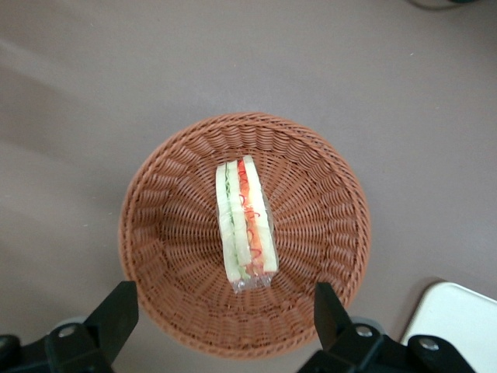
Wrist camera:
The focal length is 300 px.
Question: How far left or right, up or down, and forward or back must the fingertips move to reach the tray seen at x=457, y=327? Reply in plain English.
Answer: Travel 30.8 cm to the right, 18.4 cm down and 23.3 cm forward.

Question: Quick check: fingertips to the sandwich seen at x=245, y=226, along the approach axis, how far? Reply in plain English.
Answer: 13.2 cm along the approach axis.

Question: Identify whether the basket seen at x=172, y=256 is left or right of the gripper in the image. Reply in plain English.
Answer: Easy: left.

Question: How far is the sandwich seen at x=245, y=226 laterally from where the fingertips are? Reply in plain English.
Answer: 0.7 cm to the right.

Question: How far should the end effector advance along its axis to be level with the basket seen at x=172, y=256? Reply in plain English.
Answer: Close to 21.9 cm.

